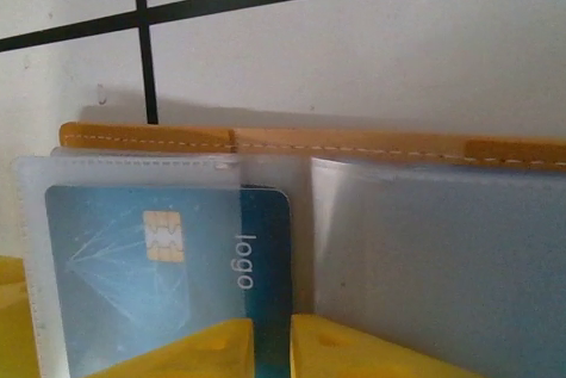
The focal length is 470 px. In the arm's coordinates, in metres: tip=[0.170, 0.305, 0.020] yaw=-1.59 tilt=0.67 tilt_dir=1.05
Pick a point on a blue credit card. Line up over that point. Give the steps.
Blue credit card: at (155, 273)
Spot straight below the gripper: (274, 341)
Gap right in the picture: about -0.023 m
Gap up in the picture: about 0.012 m
Picture right, in the arm's axes = (cos(yaw), sin(yaw)) = (cos(-1.59), sin(-1.59)) = (-0.019, -1.000)
Picture up, in the arm's axes = (-sin(yaw), cos(yaw)) = (1.000, -0.019)
Move = gap right * picture right + gap up * picture up = -0.023 * (-0.019, -1.000) + 0.012 * (1.000, -0.019) = (0.012, 0.023) m
Target = tip + move = (0.170, 0.305) + (0.012, 0.023) = (0.182, 0.328) m
Distance to move = sqrt(0.012^2 + 0.023^2) = 0.026 m
Lined up before the move (within 0.02 m)? 0.026 >= 0.02, so no
